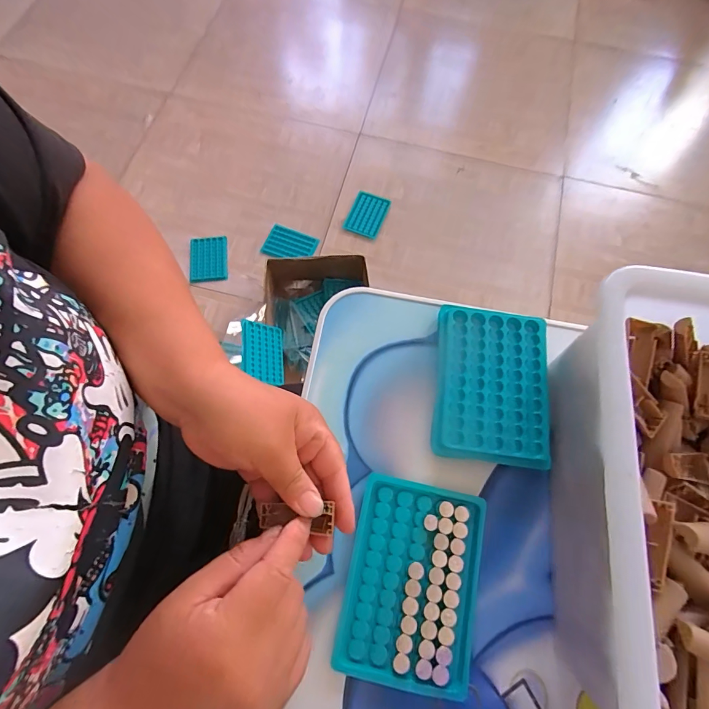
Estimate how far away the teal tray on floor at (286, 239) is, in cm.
97.8
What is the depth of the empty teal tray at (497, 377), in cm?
31.8
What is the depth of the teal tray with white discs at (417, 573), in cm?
27.7
